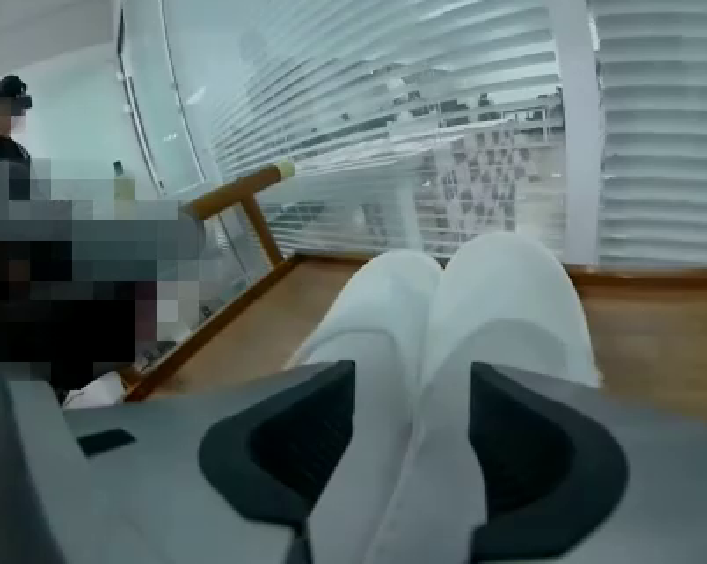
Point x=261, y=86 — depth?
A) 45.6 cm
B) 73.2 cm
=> A
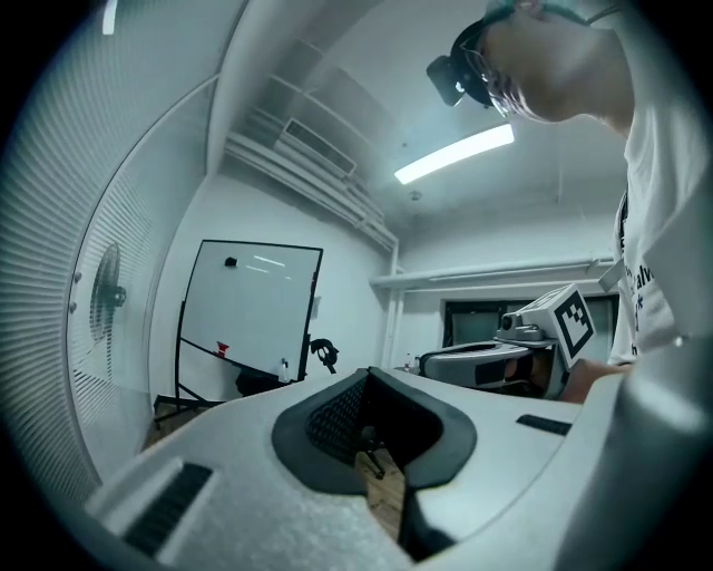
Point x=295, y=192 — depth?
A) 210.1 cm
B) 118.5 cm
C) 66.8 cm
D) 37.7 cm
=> A
